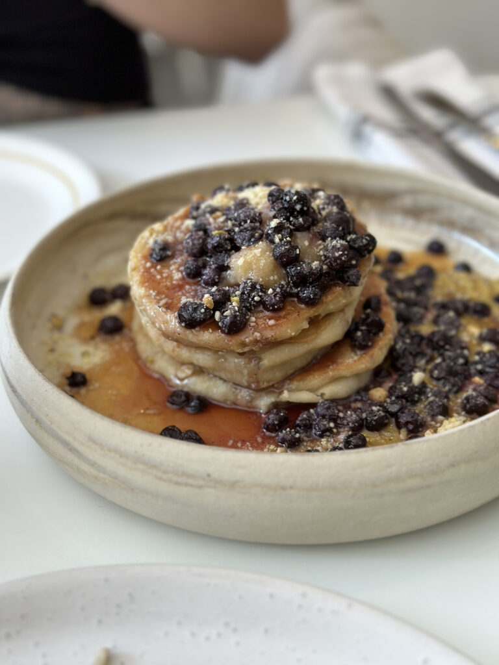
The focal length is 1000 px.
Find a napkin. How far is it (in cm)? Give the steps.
Location: (377, 119)
Edges: (316, 65), (464, 180)
Size in pixels = sqrt((464 - 316)**2 + (180 - 65)**2) = 187 px
Actual size ~ 13.2 cm
Distance from the camera = focal length * actual size / size in pixels = 1000 * 13.2 / 187 = 70.6 cm
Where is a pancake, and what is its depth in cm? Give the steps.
Location: (296, 388)
Edges: (153, 369), (386, 354)
Size in pixels = sqrt((386 - 153)**2 + (369 - 354)**2) = 233 px
Actual size ~ 10.8 cm
Distance from the camera = focal length * actual size / size in pixels = 1000 * 10.8 / 233 = 46.4 cm
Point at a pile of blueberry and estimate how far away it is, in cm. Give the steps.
Location: (285, 252)
Edges: (154, 260), (369, 234)
Size in pixels = sqrt((369 - 154)**2 + (260 - 234)**2) = 217 px
Actual size ~ 9.8 cm
Distance from the camera = focal length * actual size / size in pixels = 1000 * 9.8 / 217 = 45.2 cm
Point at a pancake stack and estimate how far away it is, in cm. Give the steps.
Location: (260, 297)
Edges: (130, 282), (392, 312)
Size in pixels = sqrt((392 - 130)**2 + (312 - 282)**2) = 264 px
Actual size ~ 12.0 cm
Distance from the camera = focal length * actual size / size in pixels = 1000 * 12.0 / 264 = 45.5 cm
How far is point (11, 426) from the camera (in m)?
0.47
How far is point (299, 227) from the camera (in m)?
0.45
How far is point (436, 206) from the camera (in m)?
0.57
